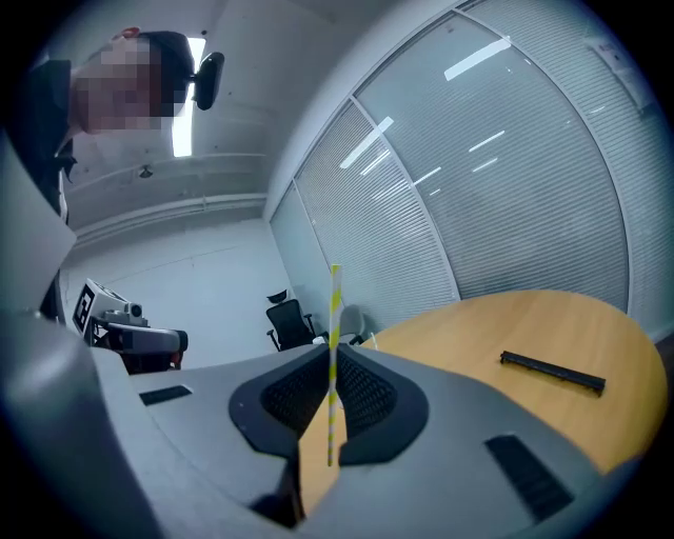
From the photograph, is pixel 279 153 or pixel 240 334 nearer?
pixel 279 153

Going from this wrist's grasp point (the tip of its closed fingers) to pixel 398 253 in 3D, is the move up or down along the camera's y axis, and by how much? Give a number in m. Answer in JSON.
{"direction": "up", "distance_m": 0.146}

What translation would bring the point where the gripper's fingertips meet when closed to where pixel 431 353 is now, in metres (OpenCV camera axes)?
(0.331, 0.247, 0.355)

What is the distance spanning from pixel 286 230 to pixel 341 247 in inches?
43.51

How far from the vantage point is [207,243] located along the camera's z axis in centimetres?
212.6

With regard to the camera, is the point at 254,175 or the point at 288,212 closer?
the point at 288,212

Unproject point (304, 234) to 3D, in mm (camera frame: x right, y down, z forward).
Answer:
(-394, -390, 1888)

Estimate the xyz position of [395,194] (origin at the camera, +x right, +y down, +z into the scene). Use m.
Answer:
(0.391, -0.484, 0.979)

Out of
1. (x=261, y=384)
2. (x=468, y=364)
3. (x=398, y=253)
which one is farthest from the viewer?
(x=398, y=253)

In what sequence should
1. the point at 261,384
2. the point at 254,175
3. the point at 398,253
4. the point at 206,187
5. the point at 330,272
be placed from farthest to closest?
the point at 254,175, the point at 206,187, the point at 330,272, the point at 398,253, the point at 261,384

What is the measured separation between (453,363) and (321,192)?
5.237 ft

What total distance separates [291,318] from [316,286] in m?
0.777

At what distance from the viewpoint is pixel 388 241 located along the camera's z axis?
1.126m

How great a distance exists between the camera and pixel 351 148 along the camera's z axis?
1.105 m

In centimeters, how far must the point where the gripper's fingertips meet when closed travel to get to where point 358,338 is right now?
116.0

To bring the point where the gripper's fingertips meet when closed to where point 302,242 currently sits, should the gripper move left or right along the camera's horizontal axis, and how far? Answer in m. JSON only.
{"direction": "left", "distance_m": 0.430}

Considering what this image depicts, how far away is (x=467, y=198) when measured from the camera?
2.220 feet

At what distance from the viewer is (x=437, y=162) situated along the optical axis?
2.378 feet

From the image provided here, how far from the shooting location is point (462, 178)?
0.658 m

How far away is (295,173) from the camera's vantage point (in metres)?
1.675

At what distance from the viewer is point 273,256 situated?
2.628m

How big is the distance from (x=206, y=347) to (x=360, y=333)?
2.251 metres

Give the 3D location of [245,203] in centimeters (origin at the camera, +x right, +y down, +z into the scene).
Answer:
(-149.7, -102.6, 229.9)

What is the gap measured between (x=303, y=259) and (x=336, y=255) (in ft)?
2.118

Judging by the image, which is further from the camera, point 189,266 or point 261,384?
point 189,266

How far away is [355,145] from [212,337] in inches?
114.21

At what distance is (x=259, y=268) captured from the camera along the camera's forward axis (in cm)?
247.0
